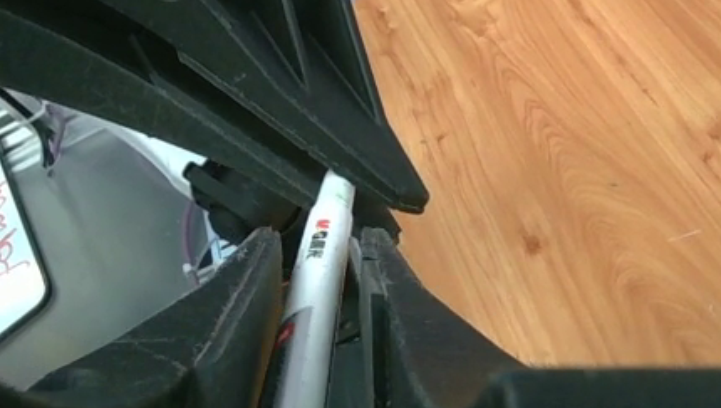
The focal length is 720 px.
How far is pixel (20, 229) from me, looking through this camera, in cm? 74.4cm.
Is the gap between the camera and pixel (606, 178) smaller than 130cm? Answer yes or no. Yes.
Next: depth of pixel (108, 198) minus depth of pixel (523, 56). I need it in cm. 10.1cm.
